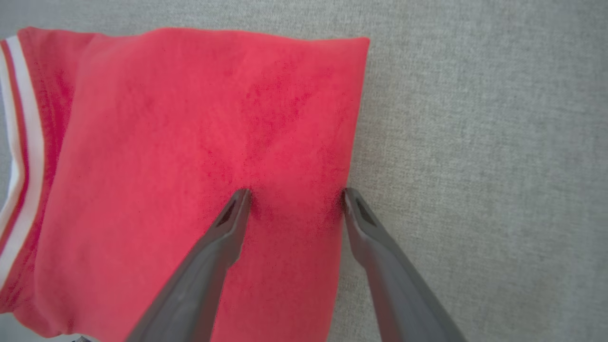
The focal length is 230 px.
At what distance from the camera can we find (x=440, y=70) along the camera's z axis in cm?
10.3

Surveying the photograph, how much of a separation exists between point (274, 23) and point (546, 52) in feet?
0.421

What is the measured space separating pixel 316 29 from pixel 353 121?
0.056 metres

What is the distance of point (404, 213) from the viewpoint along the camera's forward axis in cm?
10.2

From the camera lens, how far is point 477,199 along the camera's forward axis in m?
0.096

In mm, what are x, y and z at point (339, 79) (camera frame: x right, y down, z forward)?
(16, -39, 100)

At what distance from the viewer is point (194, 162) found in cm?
11.2

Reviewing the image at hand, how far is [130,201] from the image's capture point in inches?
4.57

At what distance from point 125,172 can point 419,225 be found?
0.471 ft

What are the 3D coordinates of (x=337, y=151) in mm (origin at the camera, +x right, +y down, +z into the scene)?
(15, -8, 99)

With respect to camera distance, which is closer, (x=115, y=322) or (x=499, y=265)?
(x=499, y=265)

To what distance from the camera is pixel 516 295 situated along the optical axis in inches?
3.61

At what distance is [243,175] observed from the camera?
4.28 inches

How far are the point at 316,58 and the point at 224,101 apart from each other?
0.047 metres

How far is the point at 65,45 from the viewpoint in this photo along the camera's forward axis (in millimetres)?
136

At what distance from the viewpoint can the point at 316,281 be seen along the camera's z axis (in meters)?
0.103

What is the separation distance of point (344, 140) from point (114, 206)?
120 millimetres

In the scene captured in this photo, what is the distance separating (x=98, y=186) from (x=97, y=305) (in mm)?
66

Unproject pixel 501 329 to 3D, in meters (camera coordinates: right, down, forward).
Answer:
(0.085, 0.068, 0.093)

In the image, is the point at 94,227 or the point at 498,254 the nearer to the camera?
the point at 498,254
